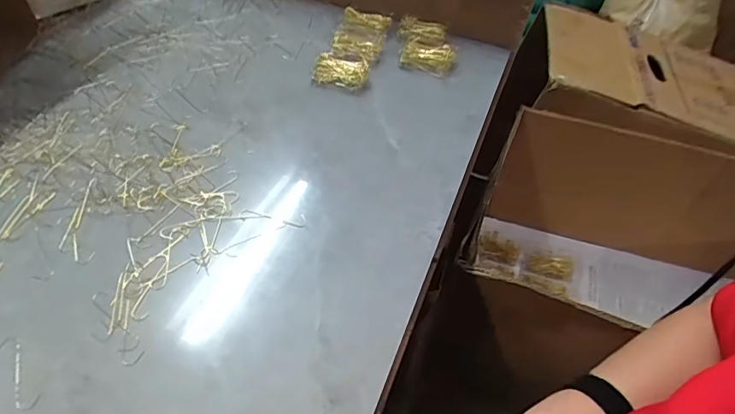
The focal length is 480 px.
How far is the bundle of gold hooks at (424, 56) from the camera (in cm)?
65.1
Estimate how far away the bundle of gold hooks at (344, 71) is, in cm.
61.6
